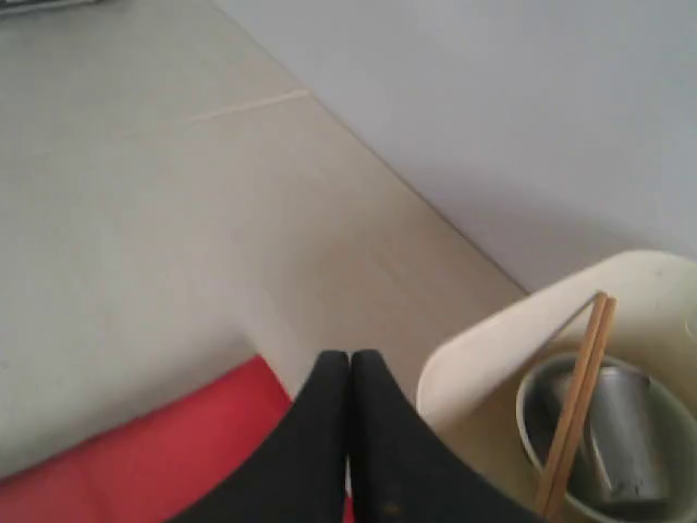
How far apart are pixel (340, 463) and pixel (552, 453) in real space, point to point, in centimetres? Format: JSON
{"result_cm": 31.4}

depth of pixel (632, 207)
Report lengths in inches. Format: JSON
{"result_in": 15.7}

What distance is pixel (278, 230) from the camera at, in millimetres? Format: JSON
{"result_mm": 549}

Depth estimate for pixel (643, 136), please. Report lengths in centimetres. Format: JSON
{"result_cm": 37.3}

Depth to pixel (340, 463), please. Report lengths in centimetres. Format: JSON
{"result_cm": 7.6}

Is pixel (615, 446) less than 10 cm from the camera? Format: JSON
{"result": false}

